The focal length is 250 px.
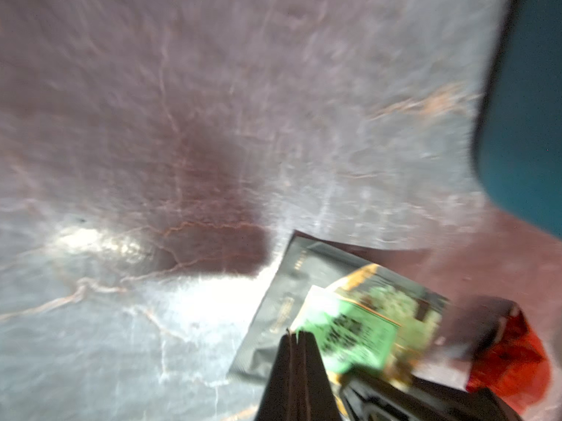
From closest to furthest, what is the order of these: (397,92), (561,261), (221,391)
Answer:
(397,92), (221,391), (561,261)

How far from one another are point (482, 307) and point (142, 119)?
24.9 centimetres

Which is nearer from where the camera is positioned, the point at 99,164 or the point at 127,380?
the point at 99,164

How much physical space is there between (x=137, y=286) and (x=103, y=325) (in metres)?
0.02

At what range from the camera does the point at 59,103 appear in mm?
70

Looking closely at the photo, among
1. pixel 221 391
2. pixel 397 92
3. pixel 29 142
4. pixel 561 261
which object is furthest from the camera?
pixel 561 261

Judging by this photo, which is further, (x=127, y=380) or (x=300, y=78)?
(x=127, y=380)

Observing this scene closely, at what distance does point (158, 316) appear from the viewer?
10.3 centimetres

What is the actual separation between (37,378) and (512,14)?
0.23 metres

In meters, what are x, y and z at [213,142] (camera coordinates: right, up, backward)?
(-0.022, 0.021, -0.084)

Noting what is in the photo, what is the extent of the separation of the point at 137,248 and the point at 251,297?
0.05 m

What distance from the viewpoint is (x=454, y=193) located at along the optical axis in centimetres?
12.9

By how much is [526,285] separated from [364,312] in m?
0.18

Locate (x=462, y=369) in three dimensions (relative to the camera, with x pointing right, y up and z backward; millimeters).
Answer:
(167, -136, -220)

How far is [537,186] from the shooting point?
3.58 inches

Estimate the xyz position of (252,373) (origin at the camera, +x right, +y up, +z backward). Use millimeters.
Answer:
(-14, -79, -133)

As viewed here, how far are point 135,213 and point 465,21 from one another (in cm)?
14.2

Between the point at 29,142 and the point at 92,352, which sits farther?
the point at 92,352

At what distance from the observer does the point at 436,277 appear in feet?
0.50

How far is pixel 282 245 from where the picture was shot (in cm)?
10.8

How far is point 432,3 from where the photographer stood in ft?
0.28

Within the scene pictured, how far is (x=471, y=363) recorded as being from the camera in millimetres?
211

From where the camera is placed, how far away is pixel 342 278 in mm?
121
